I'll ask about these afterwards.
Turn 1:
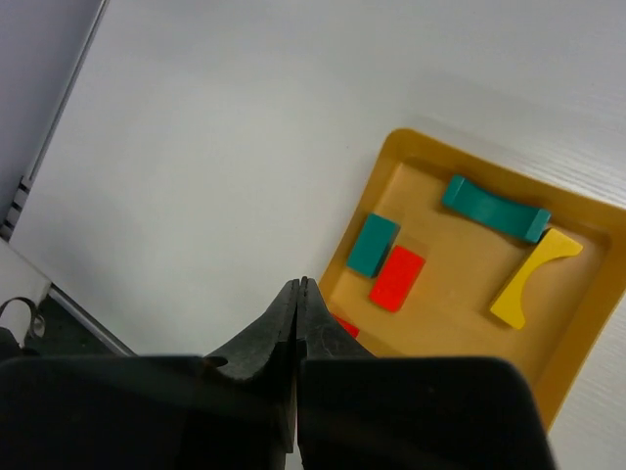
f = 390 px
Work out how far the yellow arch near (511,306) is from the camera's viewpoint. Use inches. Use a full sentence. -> The yellow arch near (511,306) lies at roughly 11.4 inches from the camera.
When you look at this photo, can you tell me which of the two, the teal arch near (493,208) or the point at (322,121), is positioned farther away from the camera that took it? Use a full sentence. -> In this photo, of the teal arch near (493,208) and the point at (322,121), the more distant one is the point at (322,121).
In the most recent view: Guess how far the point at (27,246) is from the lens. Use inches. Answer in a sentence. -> The distance between the camera and the point at (27,246) comes out to 20.2 inches.
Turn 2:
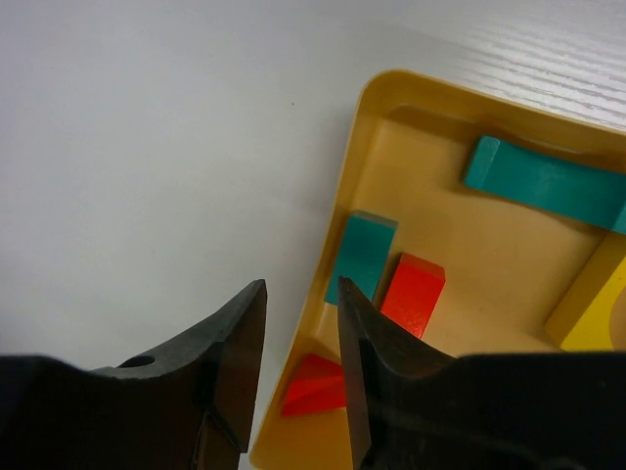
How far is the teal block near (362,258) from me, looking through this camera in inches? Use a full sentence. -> The range from the camera to the teal block near (362,258) is 8.0 inches.
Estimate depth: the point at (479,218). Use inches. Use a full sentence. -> Judging by eye, the point at (479,218) is 8.1 inches from the camera.
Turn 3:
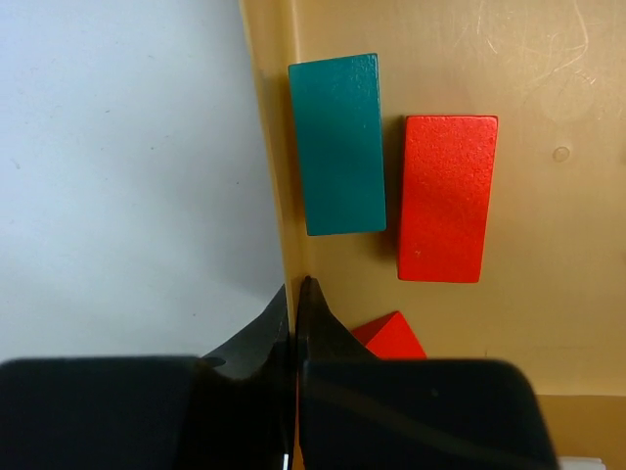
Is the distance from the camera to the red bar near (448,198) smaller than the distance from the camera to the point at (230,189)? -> Yes.
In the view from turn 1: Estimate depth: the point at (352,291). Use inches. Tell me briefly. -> The point at (352,291) is at a depth of 13.7 inches.
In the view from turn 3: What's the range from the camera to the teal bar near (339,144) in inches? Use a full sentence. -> The teal bar near (339,144) is at a depth of 4.7 inches.
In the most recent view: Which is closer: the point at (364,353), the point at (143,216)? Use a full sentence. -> Depth-wise, of the point at (364,353) and the point at (143,216), the nearer is the point at (364,353).
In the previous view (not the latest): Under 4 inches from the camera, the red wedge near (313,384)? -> No.
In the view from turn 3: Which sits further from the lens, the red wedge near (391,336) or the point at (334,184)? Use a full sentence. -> Seen from the camera, of the point at (334,184) and the red wedge near (391,336) the further one is the red wedge near (391,336).
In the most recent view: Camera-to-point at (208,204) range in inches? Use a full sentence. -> From the lens, the point at (208,204) is about 6.2 inches away.
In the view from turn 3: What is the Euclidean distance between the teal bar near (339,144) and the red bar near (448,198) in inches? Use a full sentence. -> Going straight from the teal bar near (339,144) to the red bar near (448,198) covers 1.6 inches.
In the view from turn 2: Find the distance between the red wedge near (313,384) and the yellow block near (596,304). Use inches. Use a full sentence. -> The segment joining the red wedge near (313,384) and the yellow block near (596,304) has a length of 5.9 inches.
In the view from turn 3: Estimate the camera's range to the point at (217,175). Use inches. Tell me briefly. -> The depth of the point at (217,175) is 6.0 inches.
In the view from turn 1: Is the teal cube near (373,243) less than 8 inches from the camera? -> No.
